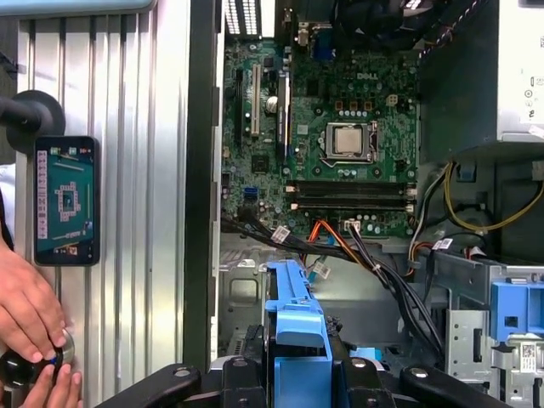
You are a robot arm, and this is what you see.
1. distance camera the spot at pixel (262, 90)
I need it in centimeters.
Somewhere near 41.7 centimeters.
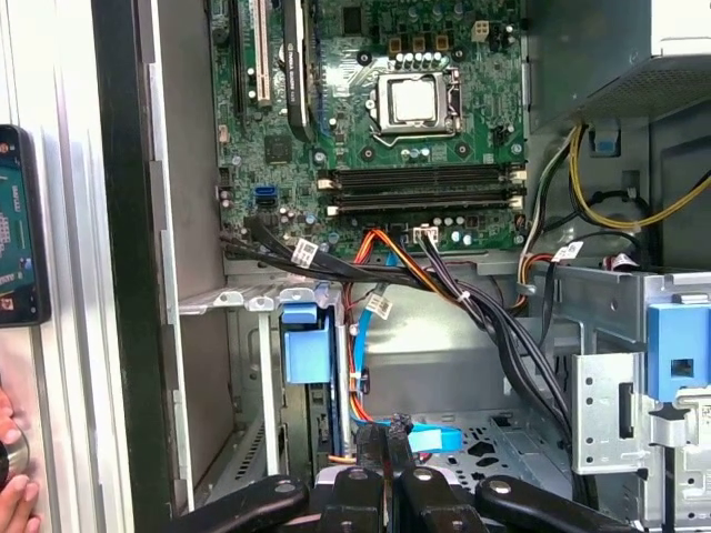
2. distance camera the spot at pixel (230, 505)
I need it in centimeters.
Somewhere near 9.9 centimeters.
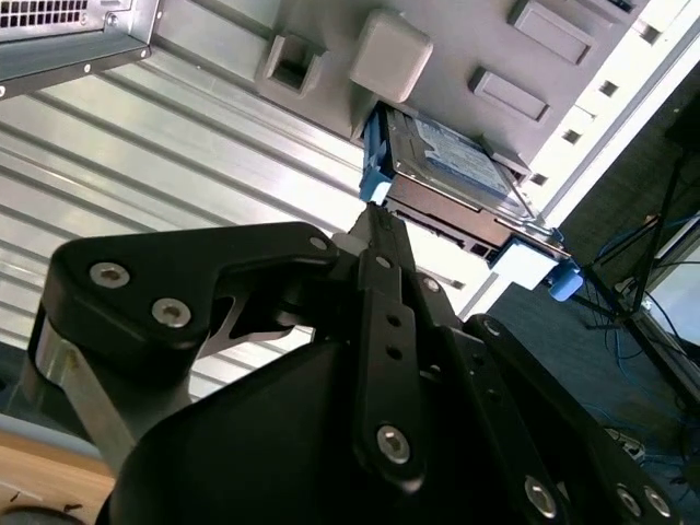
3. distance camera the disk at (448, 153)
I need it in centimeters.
Somewhere near 25.6 centimeters.
